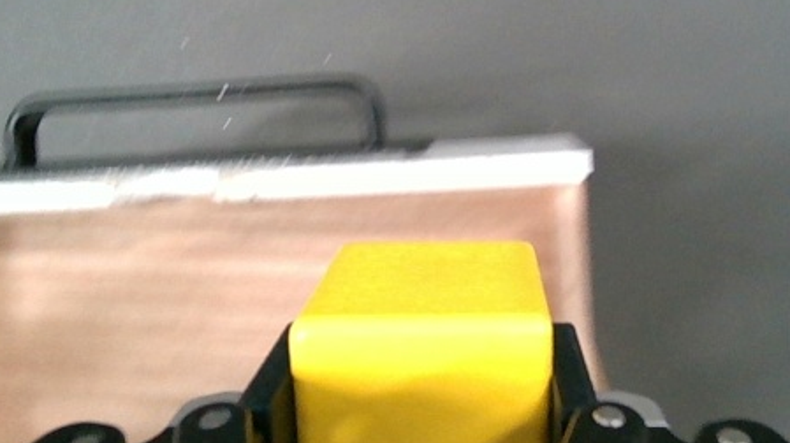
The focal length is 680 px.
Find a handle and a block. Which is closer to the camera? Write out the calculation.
Handle: at (23, 123), depth ≈ 30.0 cm
Block: at (423, 343), depth ≈ 12.9 cm
Compare the depths: 12.9 < 30.0
Closer: block
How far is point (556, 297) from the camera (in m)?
0.276
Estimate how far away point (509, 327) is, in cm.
12.9
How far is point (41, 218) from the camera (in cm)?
32.8
